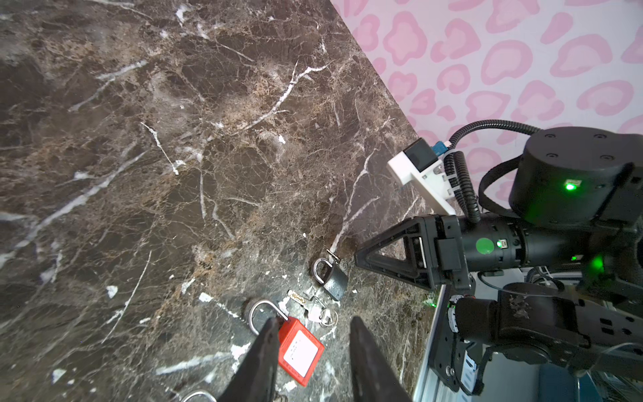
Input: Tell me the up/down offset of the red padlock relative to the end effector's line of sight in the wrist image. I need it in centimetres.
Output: 13.6 cm down
